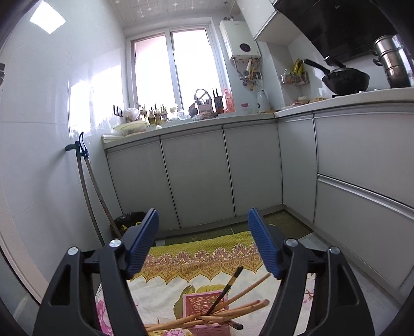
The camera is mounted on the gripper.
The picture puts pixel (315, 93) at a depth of 105.3 cm.
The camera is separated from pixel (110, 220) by 58.8 cm.
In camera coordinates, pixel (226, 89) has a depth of 152.6 cm.
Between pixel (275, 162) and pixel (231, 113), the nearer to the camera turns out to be pixel (275, 162).
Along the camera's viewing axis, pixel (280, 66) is 116.5 cm out.
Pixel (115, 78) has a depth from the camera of 116.4 cm.
